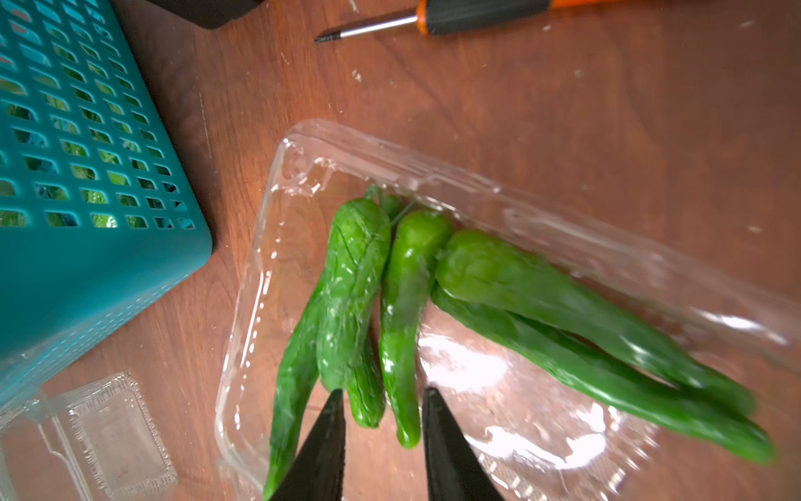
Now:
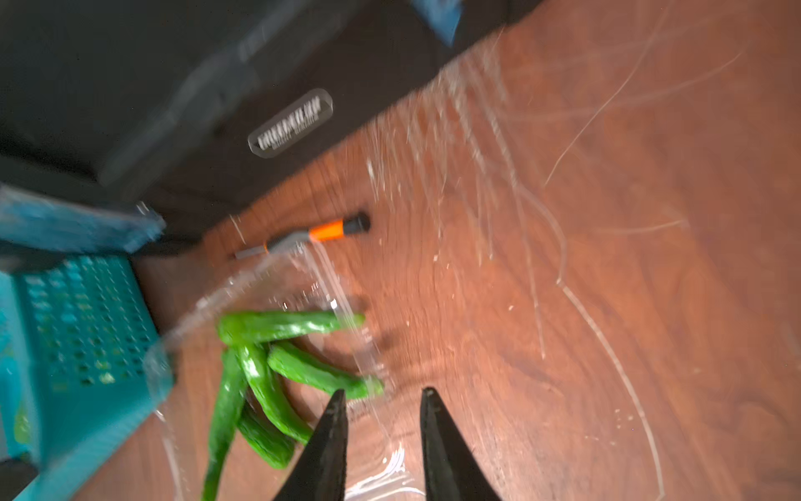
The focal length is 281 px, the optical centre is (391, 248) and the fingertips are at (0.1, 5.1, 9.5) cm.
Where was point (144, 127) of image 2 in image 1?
out of view
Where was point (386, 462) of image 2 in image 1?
[571, 443]
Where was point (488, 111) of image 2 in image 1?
out of view
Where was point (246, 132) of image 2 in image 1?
out of view
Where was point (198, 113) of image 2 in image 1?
out of view
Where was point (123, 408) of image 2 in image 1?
[139, 277]
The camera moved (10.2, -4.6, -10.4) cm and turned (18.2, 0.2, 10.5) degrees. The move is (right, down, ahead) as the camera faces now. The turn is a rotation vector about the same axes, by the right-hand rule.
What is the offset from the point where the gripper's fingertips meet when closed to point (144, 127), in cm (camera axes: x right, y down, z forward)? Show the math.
In image 1: out of view, so can't triangulate
Depth by eye ≈ 13.9 cm
Right of the camera ≈ -12.3 cm
Down from the camera ≈ -5.6 cm
From the fingertips = (right, down, depth) - fingertips = (-12.3, -5.6, 13.9) - (0.1, 5.1, 9.5) = (-12.4, -10.7, 4.4) cm
Between the fingers? no
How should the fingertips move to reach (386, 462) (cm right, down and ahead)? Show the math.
In image 1: (571, 443)
Lens distortion: small
Corrected for the turn = (571, 443) rotated by (-18.2, -0.2, -10.5) degrees = (681, 562)
Parallax in x = 681 - 386 = 295 px
Pixels from centre = 681 - 391 = 290 px
Depth = (focal length · move right - pixels from centre · move ahead) / parallax = (281 · 10.2 - 290 · (-10.4)) / 295 = (2866.2 - (-3016)) / 295 = 5882.2 / 295 = 19.9 cm
Right of the camera ≈ -0.3 cm
Down from the camera ≈ 14.1 cm
From the fingertips = (right, down, depth) - fingertips = (-0.3, 14.1, 19.9) - (0.1, 5.1, 9.5) = (-0.4, 9.0, 10.4) cm
Between the fingers? no
